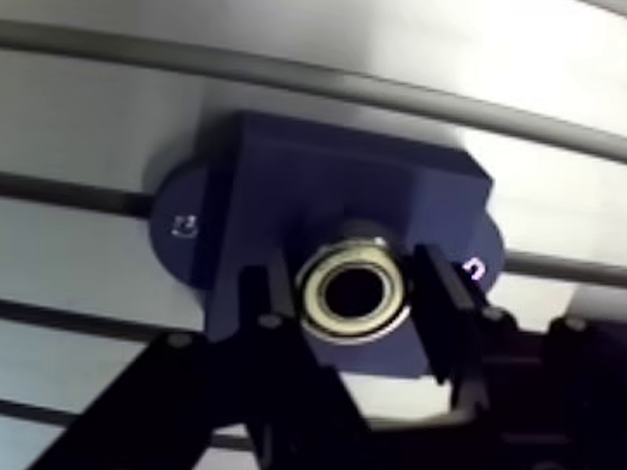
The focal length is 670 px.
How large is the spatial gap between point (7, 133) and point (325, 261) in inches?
4.18

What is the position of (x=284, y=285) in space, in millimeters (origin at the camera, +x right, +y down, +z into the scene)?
(-7, 12, 155)

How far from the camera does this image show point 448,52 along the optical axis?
0.196m

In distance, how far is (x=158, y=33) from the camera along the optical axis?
0.597ft

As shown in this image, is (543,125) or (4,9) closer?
(4,9)

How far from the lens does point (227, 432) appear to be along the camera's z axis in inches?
10.09

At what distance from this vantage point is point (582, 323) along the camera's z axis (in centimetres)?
13.7

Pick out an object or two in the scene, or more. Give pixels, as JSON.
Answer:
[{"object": "shiny steel ring bearing", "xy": [358, 289]}]

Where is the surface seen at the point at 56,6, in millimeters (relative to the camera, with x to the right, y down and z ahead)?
(-74, -67, 174)

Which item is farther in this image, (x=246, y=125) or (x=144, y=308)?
(x=144, y=308)

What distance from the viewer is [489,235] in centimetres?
21.9

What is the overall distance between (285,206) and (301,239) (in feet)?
0.034

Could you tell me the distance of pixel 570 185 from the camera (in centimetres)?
22.3

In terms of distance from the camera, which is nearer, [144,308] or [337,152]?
[337,152]

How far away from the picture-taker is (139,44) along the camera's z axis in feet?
0.615

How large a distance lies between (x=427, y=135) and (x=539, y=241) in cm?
6.2

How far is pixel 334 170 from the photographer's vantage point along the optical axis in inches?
7.25

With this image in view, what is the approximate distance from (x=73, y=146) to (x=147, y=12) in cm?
4.8
